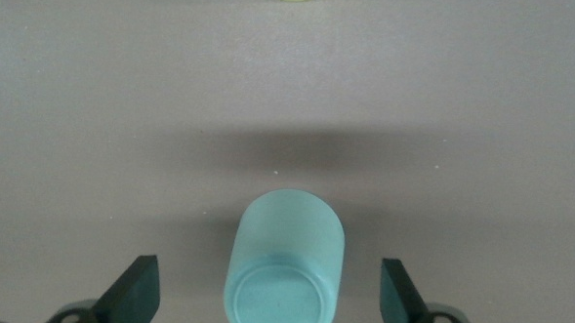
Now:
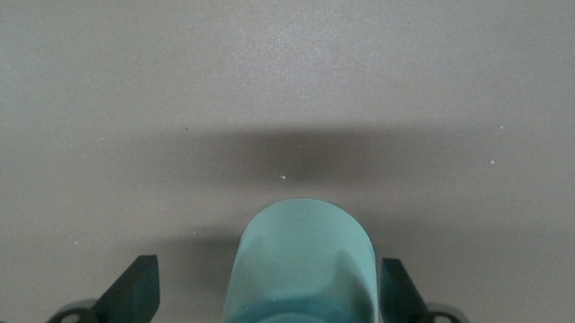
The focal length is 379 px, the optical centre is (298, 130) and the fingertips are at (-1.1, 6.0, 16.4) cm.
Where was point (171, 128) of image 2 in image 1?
[189, 130]
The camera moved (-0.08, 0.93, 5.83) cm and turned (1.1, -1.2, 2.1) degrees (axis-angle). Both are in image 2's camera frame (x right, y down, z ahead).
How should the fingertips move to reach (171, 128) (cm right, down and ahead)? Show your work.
Same point in image 1: (189, 130)
Lens distortion: small
Without the rotation = (189, 130) rotated by (-1.1, 1.2, -2.1) degrees = (198, 141)
Disparity in x = 198 - 171 = 27 px
Pixels from centre = 198 - 298 = -100 px
Depth = (focal length * move right - pixels from centre * move ahead) / disparity = (379 * (-0.08) - (-100) * 5.83) / 27 = (-30.32 - (-583)) / 27 = 552.68 / 27 = 20.5 cm
Right of the camera = (x - centre x) * depth / focal length = (171 - 298) * 20.5 / 379 = -6.9 cm
Down from the camera = (y - centre y) * depth / focal length = (128 - 130) * 20.5 / 379 = -0.1 cm
Offset = (right, down, depth) - fingertips = (-6.9, -0.1, 20.5) - (-1.1, 6.0, 16.4) = (-5.8, -6.1, 4.1) cm
If I closed now, would that point be between the fingertips? no
